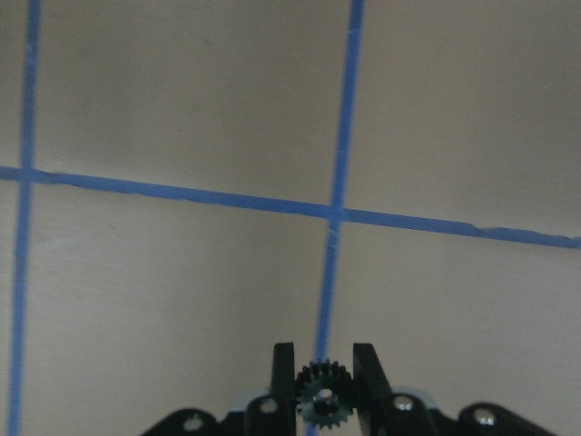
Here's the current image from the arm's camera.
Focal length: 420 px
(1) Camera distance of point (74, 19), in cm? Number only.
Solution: 31.5
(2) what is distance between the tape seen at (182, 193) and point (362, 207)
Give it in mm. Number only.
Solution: 140
